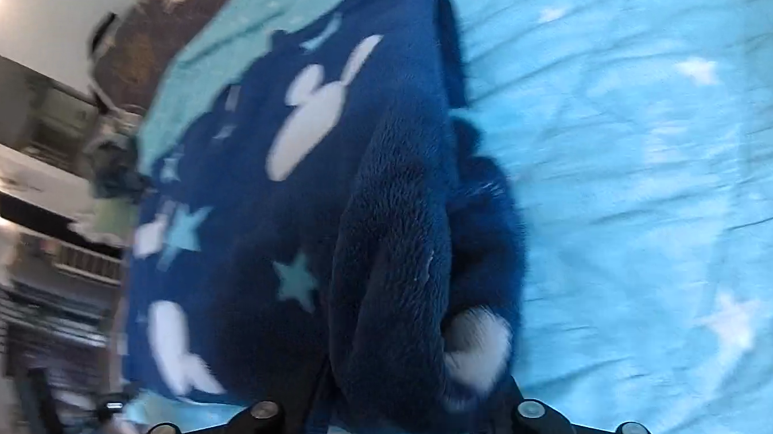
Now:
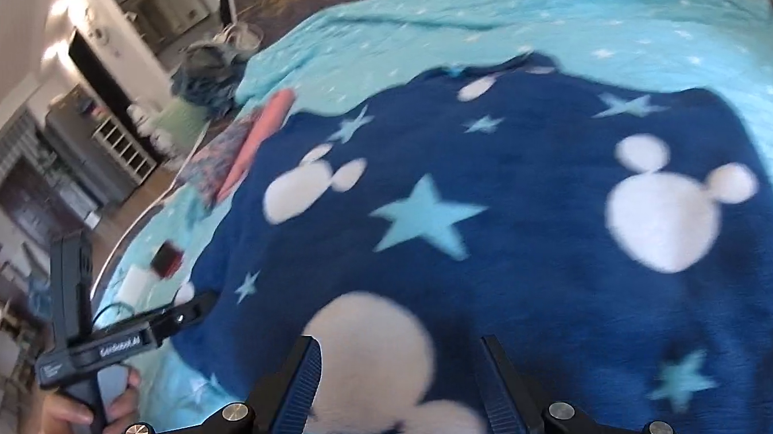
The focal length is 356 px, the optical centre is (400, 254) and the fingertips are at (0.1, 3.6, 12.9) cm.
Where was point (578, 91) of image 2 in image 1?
[292, 51]
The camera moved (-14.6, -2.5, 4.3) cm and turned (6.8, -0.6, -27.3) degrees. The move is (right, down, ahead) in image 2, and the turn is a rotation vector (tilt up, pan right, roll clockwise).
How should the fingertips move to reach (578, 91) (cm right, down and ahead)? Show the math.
In image 1: (292, 51)
Lens distortion: too large to triangulate
Estimated depth: about 21.7 cm
Right of the camera: about 13.1 cm
Down from the camera: about -12.0 cm
From the fingertips = (right, down, depth) - fingertips = (13.1, -12.0, 21.7) - (0.1, 3.6, 12.9) = (13.0, -15.6, 8.8) cm
If I closed now, would that point be between the fingertips? no
